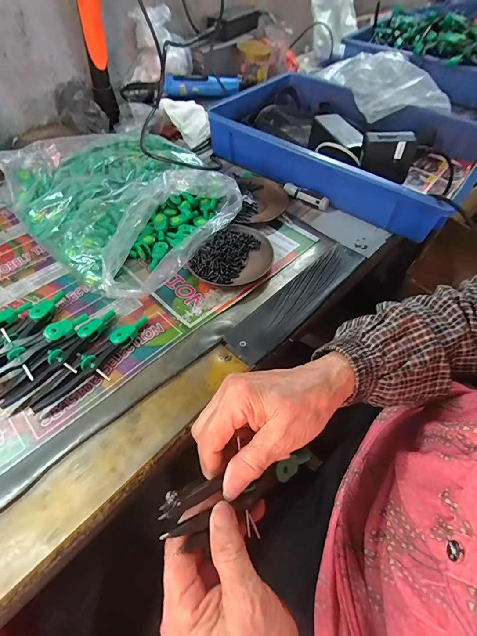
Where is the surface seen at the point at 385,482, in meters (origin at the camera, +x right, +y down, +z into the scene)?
(0.149, 0.166, 0.330)

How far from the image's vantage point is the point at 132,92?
73.2 centimetres

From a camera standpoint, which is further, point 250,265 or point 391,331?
point 250,265

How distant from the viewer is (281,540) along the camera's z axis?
440 millimetres

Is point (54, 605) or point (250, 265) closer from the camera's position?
point (250, 265)

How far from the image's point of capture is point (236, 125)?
1.787 feet

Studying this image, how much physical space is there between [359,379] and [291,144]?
1.315 feet

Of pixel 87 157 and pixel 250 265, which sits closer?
pixel 250 265

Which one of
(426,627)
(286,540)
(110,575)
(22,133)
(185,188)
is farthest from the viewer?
(110,575)

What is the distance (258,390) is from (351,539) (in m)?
0.230

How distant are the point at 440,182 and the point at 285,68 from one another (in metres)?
0.633

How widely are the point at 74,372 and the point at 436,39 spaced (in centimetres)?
123.3

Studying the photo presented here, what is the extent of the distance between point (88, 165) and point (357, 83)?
56.9 centimetres

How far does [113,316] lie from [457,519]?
0.361m

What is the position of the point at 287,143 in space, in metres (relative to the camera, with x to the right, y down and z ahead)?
(0.076, -0.270, 0.506)

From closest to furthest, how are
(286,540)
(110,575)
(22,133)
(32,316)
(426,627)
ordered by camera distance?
(426,627)
(32,316)
(286,540)
(22,133)
(110,575)

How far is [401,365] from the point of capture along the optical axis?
0.270m

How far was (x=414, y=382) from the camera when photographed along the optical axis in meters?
0.277

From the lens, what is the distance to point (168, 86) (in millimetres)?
728

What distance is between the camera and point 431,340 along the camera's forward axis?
280 millimetres

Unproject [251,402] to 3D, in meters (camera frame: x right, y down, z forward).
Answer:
(0.009, 0.059, 0.228)

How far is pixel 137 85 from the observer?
2.359 feet

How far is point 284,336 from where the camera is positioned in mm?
365
